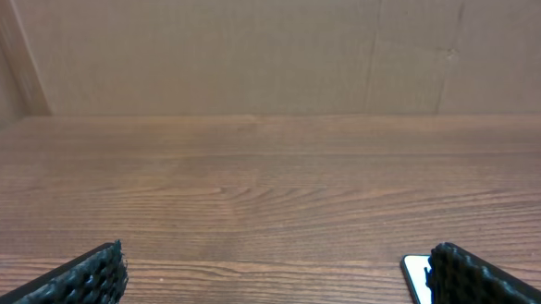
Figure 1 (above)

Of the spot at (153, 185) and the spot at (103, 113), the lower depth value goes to the spot at (153, 185).
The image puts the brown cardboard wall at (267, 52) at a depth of 56.4 cm.
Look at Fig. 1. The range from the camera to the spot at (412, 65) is 56.7 cm.
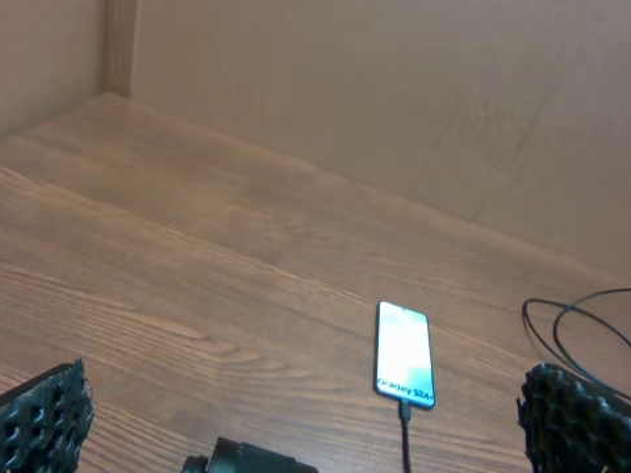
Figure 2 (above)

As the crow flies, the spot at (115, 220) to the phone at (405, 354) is 44.9 cm.
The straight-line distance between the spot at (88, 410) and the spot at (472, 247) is 84.2 cm.
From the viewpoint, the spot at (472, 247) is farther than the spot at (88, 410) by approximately 76.0 cm.
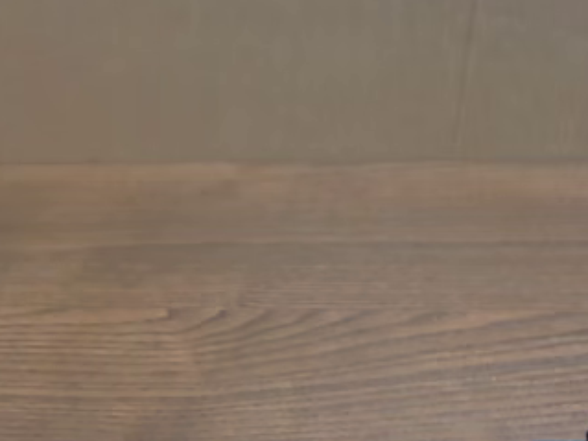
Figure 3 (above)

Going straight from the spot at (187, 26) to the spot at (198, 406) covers 37.5 cm.
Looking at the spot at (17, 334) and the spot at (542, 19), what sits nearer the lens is the spot at (17, 334).
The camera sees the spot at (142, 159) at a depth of 62.0 cm.
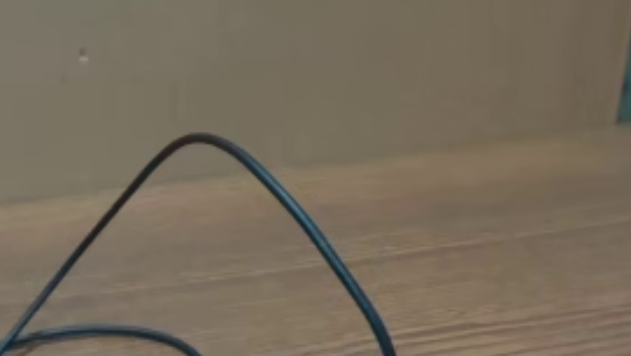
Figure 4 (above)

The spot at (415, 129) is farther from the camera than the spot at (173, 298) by 21.0 cm.
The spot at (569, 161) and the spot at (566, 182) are 4.0 cm apart.
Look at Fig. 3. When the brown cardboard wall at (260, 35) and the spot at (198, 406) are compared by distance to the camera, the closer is the spot at (198, 406).
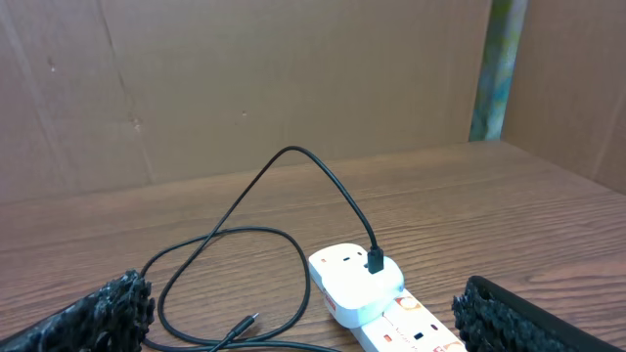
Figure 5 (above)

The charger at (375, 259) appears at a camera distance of 27.0 cm.
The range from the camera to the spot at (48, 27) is 48.7 cm.
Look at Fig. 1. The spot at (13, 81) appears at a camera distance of 60.8 cm.
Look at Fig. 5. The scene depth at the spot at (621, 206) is 43.7 cm.
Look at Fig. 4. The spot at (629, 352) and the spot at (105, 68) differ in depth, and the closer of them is the spot at (629, 352).
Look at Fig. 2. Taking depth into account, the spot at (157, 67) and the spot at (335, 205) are 48.6 cm apart.
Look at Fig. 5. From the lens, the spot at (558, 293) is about 30.9 cm away.
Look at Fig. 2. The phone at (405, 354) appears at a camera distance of 56.3 cm.
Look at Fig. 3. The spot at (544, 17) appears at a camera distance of 56.5 cm.
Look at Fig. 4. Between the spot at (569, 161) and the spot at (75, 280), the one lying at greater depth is the spot at (569, 161).
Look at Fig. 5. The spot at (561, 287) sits 31.6 cm from the camera.
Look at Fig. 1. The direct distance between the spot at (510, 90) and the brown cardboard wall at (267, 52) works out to 48.0 cm.
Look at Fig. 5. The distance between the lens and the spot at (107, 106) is 54.3 cm.
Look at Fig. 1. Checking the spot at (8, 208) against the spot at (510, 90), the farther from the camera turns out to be the spot at (510, 90).
